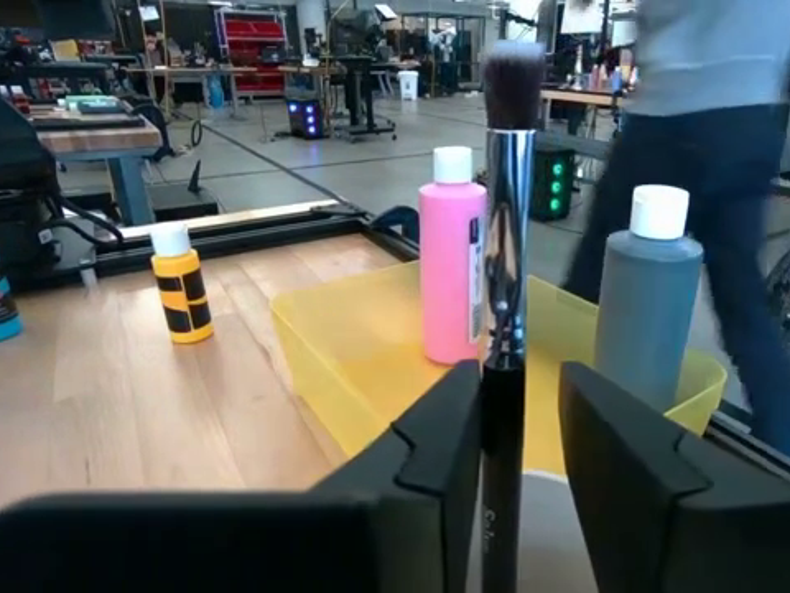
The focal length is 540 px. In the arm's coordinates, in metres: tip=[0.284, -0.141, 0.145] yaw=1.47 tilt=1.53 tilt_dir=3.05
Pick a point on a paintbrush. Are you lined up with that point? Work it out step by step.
Paintbrush: pixel (512, 63)
Spot straight below the gripper: (526, 383)
Gap right in the picture: about -0.005 m
Gap up in the picture: about -0.003 m
Picture right, in the arm's axes = (cos(yaw), sin(yaw)) = (cos(1.47), sin(1.47)) = (0.101, 0.995)
Picture up, in the arm's axes = (-sin(yaw), cos(yaw)) = (-0.995, 0.101)
Move = gap right * picture right + gap up * picture up = -0.005 * (0.101, 0.995) + (-0.003) * (-0.995, 0.101) = (0.002, -0.005) m
Goal = tip + move = (0.284, -0.141) + (0.002, -0.005) = (0.286, -0.146) m
Distance to move = sqrt(0.002^2 + (-0.005)^2) = 0.005 m
Lined up (within 0.02 m)? 0.005 < 0.02, so yes
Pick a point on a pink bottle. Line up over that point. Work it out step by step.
Pink bottle: pixel (453, 198)
Spot straight below the gripper: (526, 383)
Gap right in the picture: about -0.026 m
Gap up in the picture: about 0.249 m
Picture right, in the arm's axes = (cos(yaw), sin(yaw)) = (cos(1.47), sin(1.47)) = (0.101, 0.995)
Picture up, in the arm's axes = (-sin(yaw), cos(yaw)) = (-0.995, 0.101)
Move = gap right * picture right + gap up * picture up = -0.026 * (0.101, 0.995) + 0.249 * (-0.995, 0.101) = (-0.250, -0.001) m
Goal = tip + move = (0.284, -0.141) + (-0.250, -0.001) = (0.034, -0.142) m
Distance to move = sqrt((-0.250)^2 + (-0.001)^2) = 0.250 m
Lined up before the move (within 0.02 m)? 0.250 >= 0.02, so no
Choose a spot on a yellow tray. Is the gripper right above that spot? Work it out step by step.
Yellow tray: pixel (348, 322)
Spot straight below the gripper: (526, 383)
Gap right in the picture: about -0.113 m
Gap up in the picture: about 0.286 m
Picture right, in the arm's axes = (cos(yaw), sin(yaw)) = (cos(1.47), sin(1.47)) = (0.101, 0.995)
Picture up, in the arm's axes = (-sin(yaw), cos(yaw)) = (-0.995, 0.101)
Move = gap right * picture right + gap up * picture up = -0.113 * (0.101, 0.995) + 0.286 * (-0.995, 0.101) = (-0.296, -0.084) m
Goal = tip + move = (0.284, -0.141) + (-0.296, -0.084) = (-0.012, -0.225) m
Distance to move = sqrt((-0.296)^2 + (-0.084)^2) = 0.308 m
Lined up (within 0.02 m)? 0.308 >= 0.02, so no
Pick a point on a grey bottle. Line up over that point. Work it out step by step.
Grey bottle: pixel (650, 274)
Spot straight below the gripper: (526, 383)
Gap right in the picture: about 0.061 m
Gap up in the picture: about 0.112 m
Picture right, in the arm's axes = (cos(yaw), sin(yaw)) = (cos(1.47), sin(1.47)) = (0.101, 0.995)
Picture up, in the arm's axes = (-sin(yaw), cos(yaw)) = (-0.995, 0.101)
Move = gap right * picture right + gap up * picture up = 0.061 * (0.101, 0.995) + 0.112 * (-0.995, 0.101) = (-0.105, 0.072) m
Goal = tip + move = (0.284, -0.141) + (-0.105, 0.072) = (0.179, -0.069) m
Distance to move = sqrt((-0.105)^2 + 0.072^2) = 0.127 m
Lined up before the move (within 0.02 m)? 0.127 >= 0.02, so no
